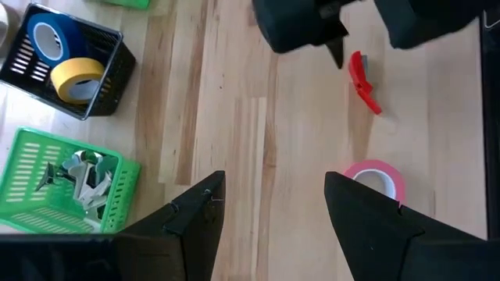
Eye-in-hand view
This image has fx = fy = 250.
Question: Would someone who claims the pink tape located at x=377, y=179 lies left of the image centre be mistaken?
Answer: yes

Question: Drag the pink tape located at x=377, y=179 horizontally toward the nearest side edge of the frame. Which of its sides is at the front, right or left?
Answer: right

